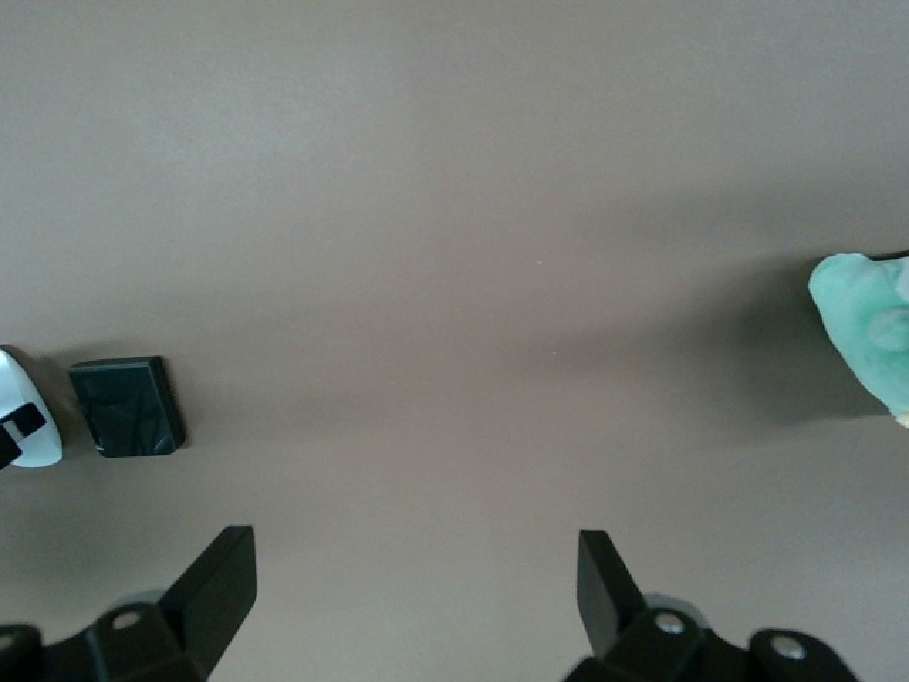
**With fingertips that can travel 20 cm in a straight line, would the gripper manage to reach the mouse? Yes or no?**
No

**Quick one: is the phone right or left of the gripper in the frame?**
left

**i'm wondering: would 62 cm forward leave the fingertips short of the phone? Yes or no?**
No

